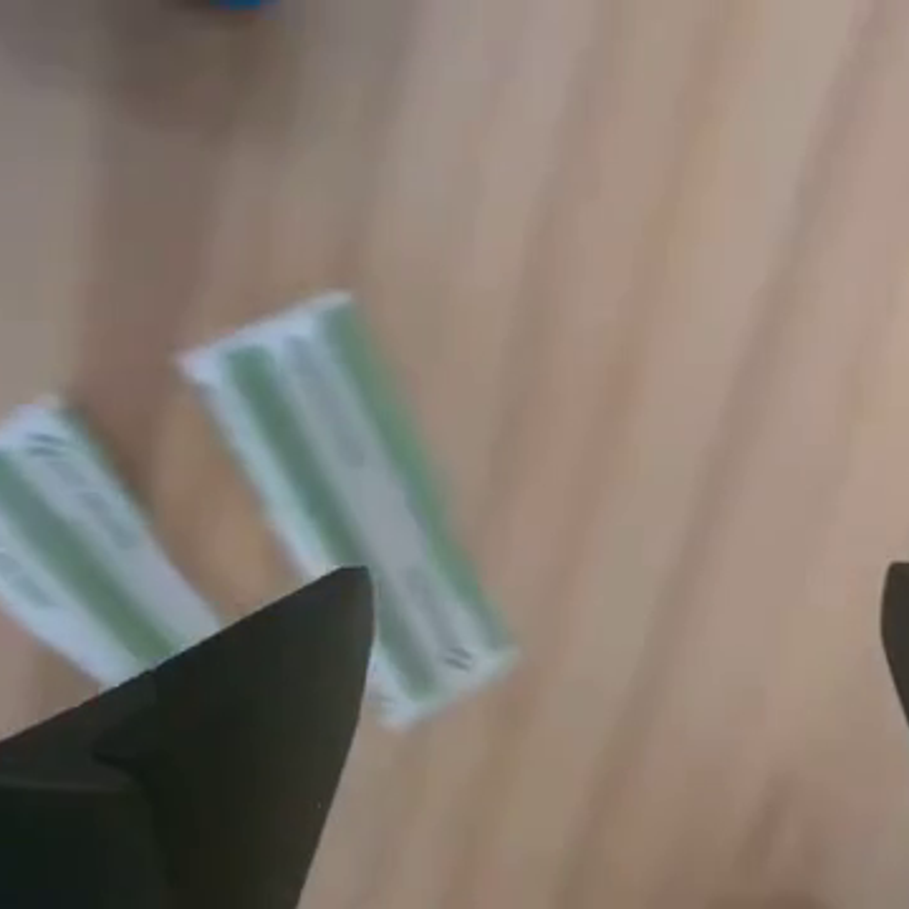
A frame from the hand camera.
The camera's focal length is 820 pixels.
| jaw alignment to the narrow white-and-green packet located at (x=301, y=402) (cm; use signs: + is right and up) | -6, +1 |
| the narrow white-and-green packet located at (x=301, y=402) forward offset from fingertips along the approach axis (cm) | 6 |
